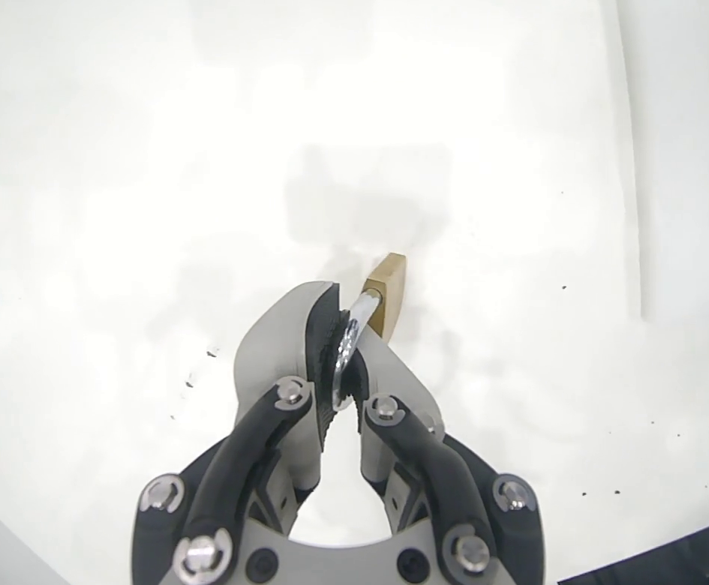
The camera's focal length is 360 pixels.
pixel 392,193 z distance from camera: 16 centimetres
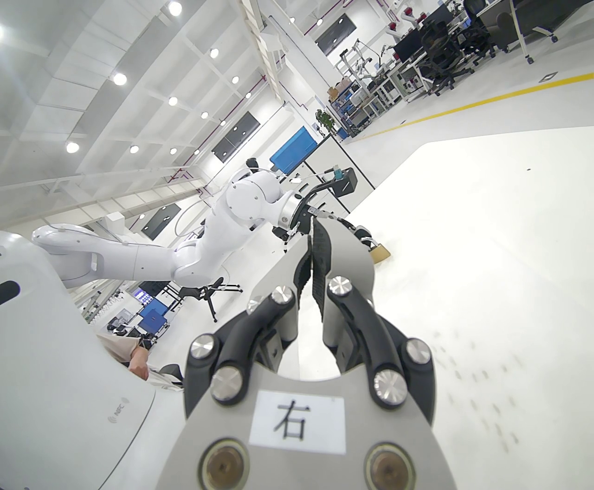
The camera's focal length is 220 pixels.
the padlock near 380,252 z distance from camera: 43 centimetres
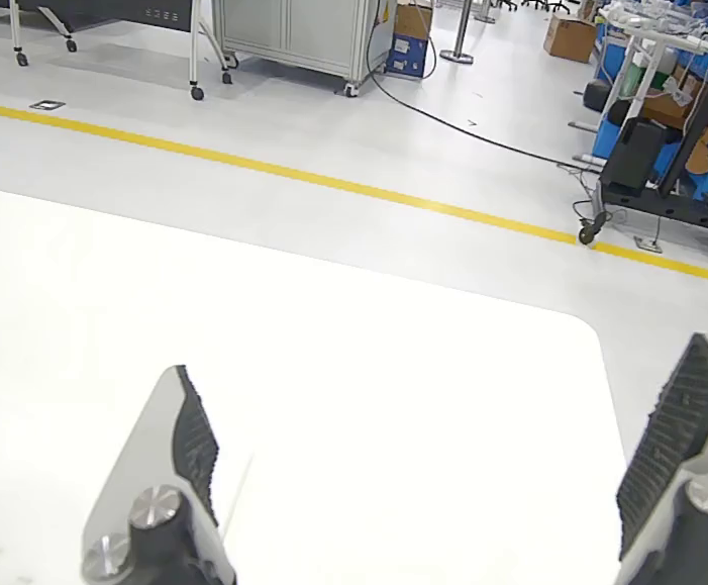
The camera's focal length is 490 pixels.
pixel 446,1 z distance from camera: 504 centimetres
